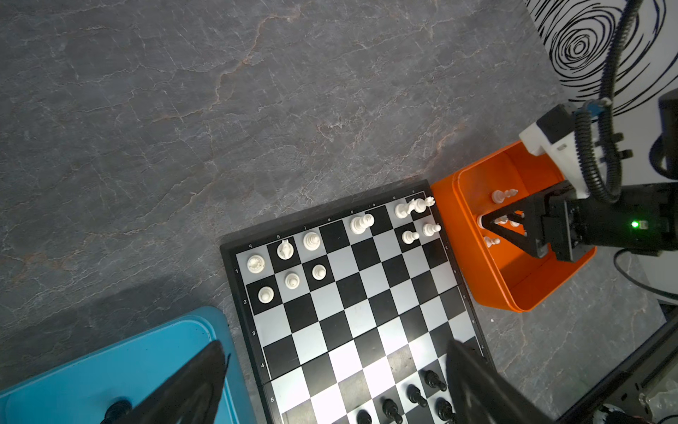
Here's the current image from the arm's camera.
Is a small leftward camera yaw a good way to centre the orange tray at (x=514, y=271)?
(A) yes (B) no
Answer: (B)
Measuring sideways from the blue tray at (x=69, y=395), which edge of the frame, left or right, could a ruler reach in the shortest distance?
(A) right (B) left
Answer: (B)
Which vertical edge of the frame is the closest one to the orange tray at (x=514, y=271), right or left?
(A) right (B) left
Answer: (A)
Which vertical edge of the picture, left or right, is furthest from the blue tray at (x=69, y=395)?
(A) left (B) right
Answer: (B)
